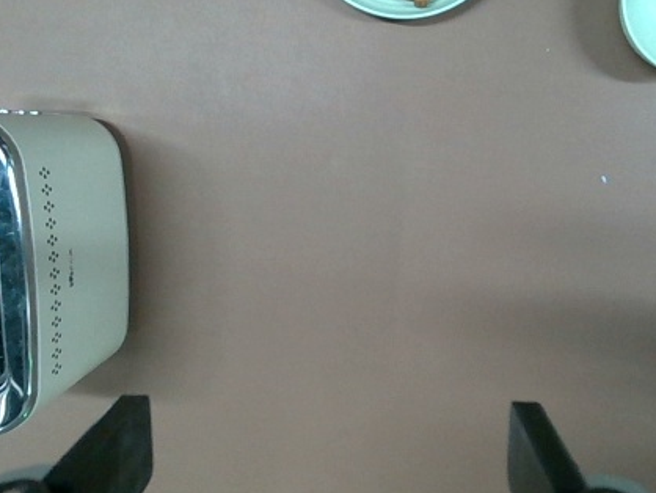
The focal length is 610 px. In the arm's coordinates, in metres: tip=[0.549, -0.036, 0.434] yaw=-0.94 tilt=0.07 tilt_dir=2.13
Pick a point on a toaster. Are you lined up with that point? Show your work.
Toaster: at (51, 278)
Where the gripper would land: (390, 230)
Gap right in the image ≈ -0.262 m
Gap up in the image ≈ -0.018 m
Image right, in the arm's axes = (cos(yaw), sin(yaw)) = (cos(-0.94), sin(-0.94)) = (0.590, -0.808)
Image up, in the arm's axes = (-sin(yaw), cos(yaw)) = (0.808, 0.590)
Move = gap right · image right + gap up · image up = -0.262 · (0.590, -0.808) + (-0.018) · (0.808, 0.590) = (-0.169, 0.201) m
Goal = tip + move = (0.549, -0.036) + (-0.169, 0.201) = (0.380, 0.165) m
Length of the move = √((-0.169)² + 0.201²) = 0.263 m
Lined up (within 0.02 m)? 0.263 ≥ 0.02, so no
